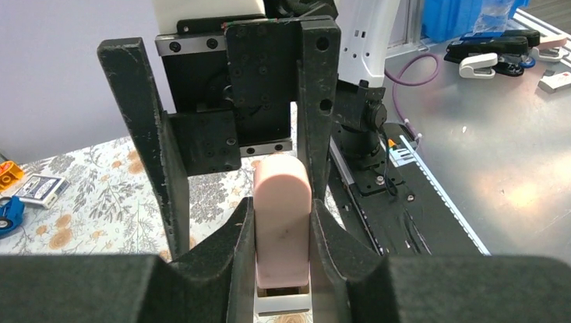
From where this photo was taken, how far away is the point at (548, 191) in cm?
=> It's 47.2 centimetres away.
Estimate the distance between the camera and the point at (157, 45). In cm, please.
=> The camera is 18.0 centimetres from the point at (157, 45).
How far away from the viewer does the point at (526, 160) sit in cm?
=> Depth: 51.5 centimetres.
